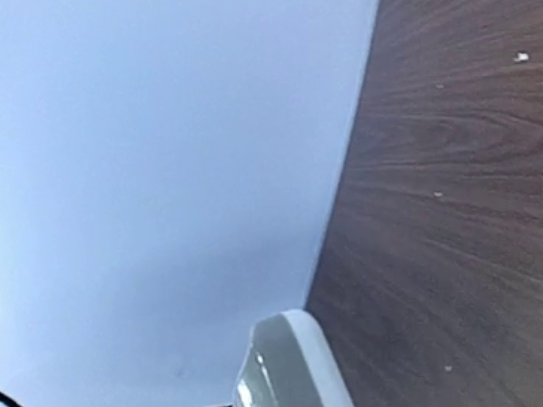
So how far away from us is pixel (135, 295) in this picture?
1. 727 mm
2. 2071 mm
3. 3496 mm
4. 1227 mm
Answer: 1.
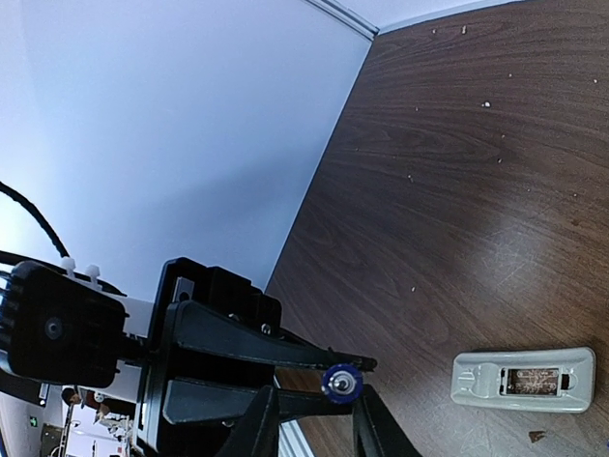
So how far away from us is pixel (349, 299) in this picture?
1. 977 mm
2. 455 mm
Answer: 2.
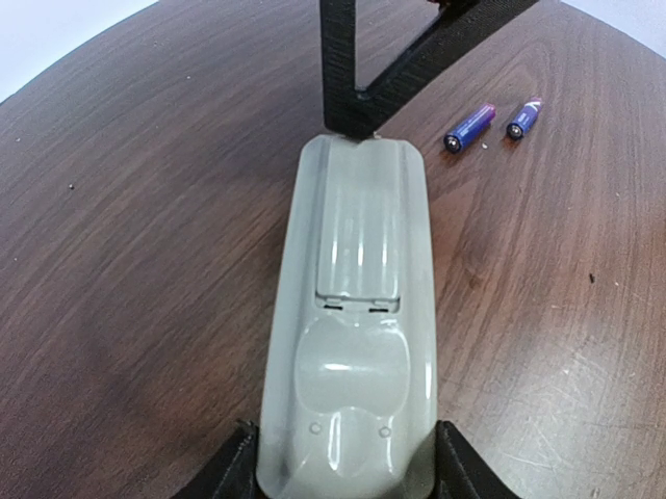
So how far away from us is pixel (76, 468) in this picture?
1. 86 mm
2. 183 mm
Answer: 1.
